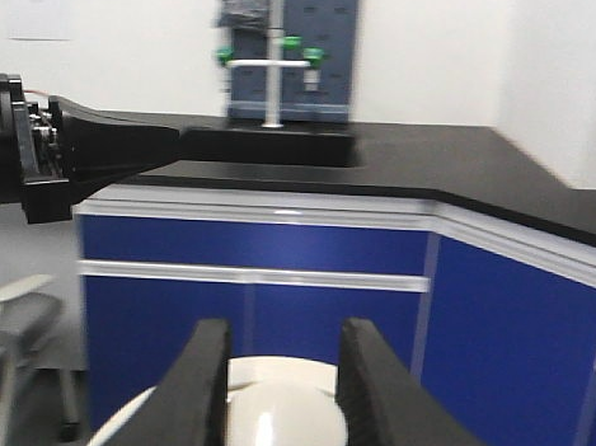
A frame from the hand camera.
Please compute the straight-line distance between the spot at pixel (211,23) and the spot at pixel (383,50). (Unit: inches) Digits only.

21.1

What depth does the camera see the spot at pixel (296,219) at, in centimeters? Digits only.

135.7

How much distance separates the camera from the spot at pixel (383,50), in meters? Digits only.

1.929

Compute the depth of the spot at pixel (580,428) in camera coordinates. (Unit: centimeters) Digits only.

114.4

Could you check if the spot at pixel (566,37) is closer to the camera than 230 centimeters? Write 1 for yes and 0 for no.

1

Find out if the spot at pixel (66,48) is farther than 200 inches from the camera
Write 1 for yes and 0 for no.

0

